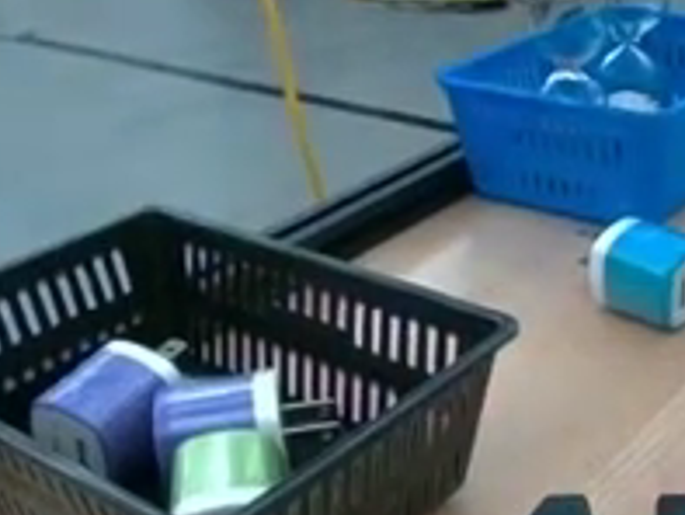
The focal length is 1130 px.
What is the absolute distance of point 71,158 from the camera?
9.631 feet

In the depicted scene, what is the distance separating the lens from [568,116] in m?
0.45

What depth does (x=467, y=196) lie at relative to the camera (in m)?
0.51

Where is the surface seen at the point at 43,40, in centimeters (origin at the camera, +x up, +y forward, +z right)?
(71.1, 397.6, -96.9)

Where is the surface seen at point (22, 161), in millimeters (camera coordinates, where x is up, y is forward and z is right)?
(228, 2934, -770)

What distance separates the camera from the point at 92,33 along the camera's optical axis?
395.7 centimetres

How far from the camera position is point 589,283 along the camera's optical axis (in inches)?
16.68

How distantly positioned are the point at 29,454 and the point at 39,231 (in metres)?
2.33

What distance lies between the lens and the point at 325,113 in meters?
3.07

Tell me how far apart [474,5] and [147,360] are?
363.6 centimetres

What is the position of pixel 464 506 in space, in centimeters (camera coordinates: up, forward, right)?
(-6.9, 30.9, 3.4)

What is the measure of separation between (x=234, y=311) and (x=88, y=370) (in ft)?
0.18

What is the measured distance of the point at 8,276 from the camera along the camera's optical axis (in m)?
0.35

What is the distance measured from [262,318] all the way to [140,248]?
0.05m

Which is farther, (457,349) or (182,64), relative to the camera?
(182,64)

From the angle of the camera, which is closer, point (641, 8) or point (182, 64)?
point (641, 8)

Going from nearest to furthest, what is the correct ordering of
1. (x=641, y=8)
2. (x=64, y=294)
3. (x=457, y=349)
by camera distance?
(x=457, y=349) → (x=64, y=294) → (x=641, y=8)

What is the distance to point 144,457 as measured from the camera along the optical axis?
0.33 metres

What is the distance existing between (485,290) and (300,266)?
0.10 m

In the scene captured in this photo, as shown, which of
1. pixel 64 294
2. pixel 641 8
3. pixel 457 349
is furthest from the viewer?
pixel 641 8

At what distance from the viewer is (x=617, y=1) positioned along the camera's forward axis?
1.734 ft

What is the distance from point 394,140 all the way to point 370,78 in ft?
1.61
